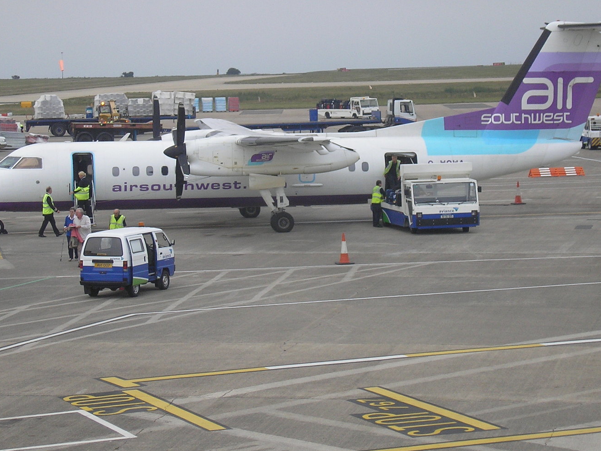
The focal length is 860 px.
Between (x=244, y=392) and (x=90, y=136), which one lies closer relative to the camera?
(x=244, y=392)

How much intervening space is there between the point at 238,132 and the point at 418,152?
22.1ft

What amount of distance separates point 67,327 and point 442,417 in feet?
29.7

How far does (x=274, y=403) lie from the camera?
13075 mm

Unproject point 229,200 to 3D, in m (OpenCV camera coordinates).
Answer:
(-2.61, -0.93, 31.57)

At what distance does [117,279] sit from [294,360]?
263 inches

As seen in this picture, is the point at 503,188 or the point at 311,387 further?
the point at 503,188

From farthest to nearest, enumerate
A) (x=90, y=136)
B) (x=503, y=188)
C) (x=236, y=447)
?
(x=90, y=136)
(x=503, y=188)
(x=236, y=447)

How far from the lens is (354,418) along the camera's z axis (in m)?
12.4

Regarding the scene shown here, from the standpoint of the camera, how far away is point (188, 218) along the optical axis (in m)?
35.0

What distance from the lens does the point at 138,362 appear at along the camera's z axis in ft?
51.0

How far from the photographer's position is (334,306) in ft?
64.9

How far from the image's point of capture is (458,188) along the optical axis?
2935 cm

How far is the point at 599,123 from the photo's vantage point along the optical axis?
57.9 m

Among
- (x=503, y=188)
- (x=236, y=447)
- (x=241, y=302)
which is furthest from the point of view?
(x=503, y=188)

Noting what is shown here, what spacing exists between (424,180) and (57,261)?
1252 cm

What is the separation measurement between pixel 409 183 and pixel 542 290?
9.16 metres

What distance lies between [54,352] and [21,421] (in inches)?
155

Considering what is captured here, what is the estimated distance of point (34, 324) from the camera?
18.5 m

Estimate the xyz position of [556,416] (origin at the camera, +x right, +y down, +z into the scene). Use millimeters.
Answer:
(3615, 2695, 12344)

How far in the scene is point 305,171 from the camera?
99.5 feet

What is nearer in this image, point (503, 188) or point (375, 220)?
point (375, 220)

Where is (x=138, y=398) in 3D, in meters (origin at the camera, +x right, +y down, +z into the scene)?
(-2.53, 2.70, 13.40)
